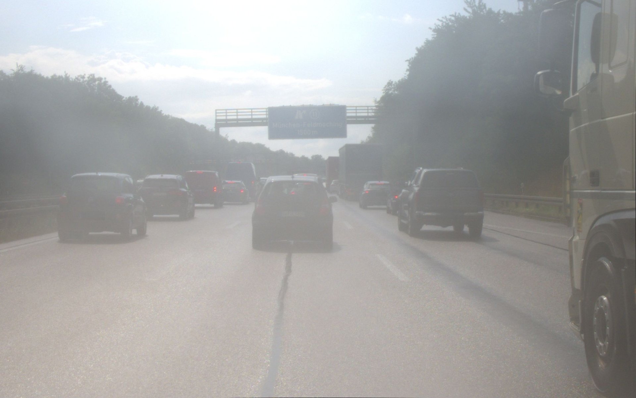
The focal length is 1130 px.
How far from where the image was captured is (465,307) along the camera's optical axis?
13.1 meters

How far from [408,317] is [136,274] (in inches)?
253

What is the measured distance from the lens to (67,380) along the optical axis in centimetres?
840

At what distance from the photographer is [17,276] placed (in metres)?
17.2

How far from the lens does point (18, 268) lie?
1860 centimetres

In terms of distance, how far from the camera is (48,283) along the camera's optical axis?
1620 cm

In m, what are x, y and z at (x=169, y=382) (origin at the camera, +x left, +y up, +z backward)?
(1.10, -1.40, -8.53)

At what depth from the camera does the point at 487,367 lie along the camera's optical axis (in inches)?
354

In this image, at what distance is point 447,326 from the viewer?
38.0 ft

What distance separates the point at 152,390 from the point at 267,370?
1.15 m

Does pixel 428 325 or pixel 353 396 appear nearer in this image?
pixel 353 396

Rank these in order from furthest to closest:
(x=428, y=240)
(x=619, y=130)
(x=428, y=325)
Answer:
(x=428, y=240) > (x=428, y=325) > (x=619, y=130)

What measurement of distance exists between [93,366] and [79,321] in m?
2.97

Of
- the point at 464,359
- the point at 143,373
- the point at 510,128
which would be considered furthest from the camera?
the point at 510,128

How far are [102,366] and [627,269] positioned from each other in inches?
165

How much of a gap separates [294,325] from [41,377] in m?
3.65

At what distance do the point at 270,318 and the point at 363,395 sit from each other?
4.61m

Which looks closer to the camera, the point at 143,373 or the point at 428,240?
the point at 143,373

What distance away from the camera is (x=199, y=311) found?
12.9 m

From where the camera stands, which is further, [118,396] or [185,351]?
[185,351]

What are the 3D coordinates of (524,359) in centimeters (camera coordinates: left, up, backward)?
(-177, -139, -964)

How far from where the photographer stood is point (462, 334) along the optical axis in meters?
11.2

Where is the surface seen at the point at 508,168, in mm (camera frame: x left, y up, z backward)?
(-12743, 1756, -74965)
